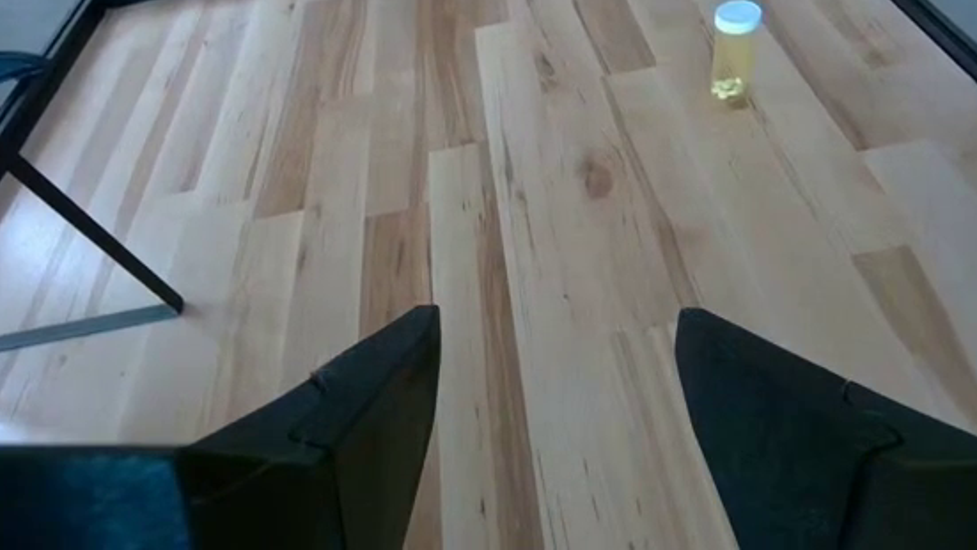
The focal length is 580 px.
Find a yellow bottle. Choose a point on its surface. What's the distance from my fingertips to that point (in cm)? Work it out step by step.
Where the fingertips would meet: at (571, 336), depth ≈ 11.0 cm
Yellow bottle: at (736, 15), depth ≈ 34.9 cm
Forward = object depth - fingertip depth = 34.9 - 11.0 = 23.9 cm
Right of the fingertips ≈ 12.4 cm
Down from the fingertips ≈ -15.4 cm
Distance = √(forward² + right² + down²) = √(23.9² + 12.4² + (-15.4)²) = 31.0 cm
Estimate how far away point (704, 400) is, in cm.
9.5
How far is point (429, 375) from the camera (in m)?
0.094
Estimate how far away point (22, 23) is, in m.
2.604
